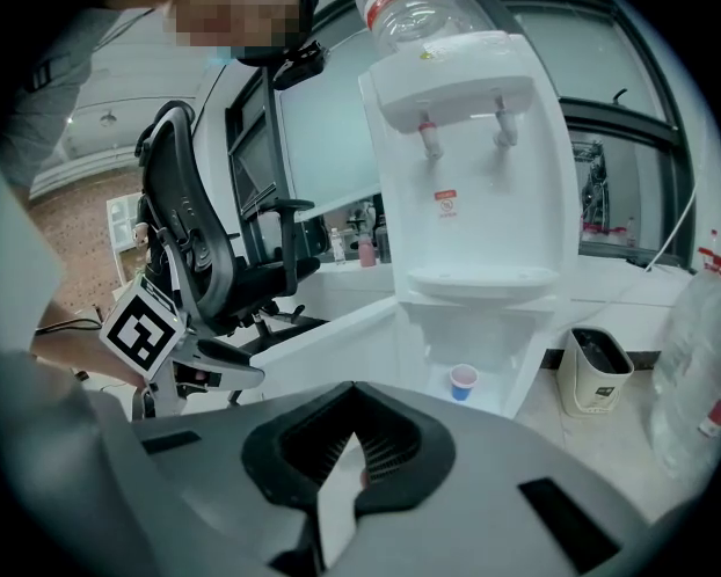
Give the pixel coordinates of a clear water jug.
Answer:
[694, 372]

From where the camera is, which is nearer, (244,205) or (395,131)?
(395,131)

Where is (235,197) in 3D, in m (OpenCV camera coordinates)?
(-1.380, -1.021, 1.575)

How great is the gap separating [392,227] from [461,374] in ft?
1.323

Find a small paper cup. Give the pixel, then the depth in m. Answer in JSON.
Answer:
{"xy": [460, 381], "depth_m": 0.382}

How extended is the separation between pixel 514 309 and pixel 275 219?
188.3 centimetres

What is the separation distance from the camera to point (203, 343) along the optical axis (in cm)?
17.7

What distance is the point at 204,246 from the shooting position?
0.428m

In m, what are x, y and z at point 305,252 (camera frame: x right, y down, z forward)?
(-0.445, -0.296, 1.362)

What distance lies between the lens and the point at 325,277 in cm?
86.3

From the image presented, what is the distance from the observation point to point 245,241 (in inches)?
68.14

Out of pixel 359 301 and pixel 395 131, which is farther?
pixel 359 301

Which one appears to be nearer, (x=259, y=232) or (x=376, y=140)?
(x=376, y=140)

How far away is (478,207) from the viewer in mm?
220

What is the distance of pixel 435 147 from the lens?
0.190 metres

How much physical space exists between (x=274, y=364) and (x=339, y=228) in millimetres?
1188

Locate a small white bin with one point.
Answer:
[595,369]

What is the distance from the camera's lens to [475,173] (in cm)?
20.4

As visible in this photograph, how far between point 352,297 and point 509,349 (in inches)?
24.63

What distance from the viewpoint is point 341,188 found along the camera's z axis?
3.362ft

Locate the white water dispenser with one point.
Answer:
(474, 165)
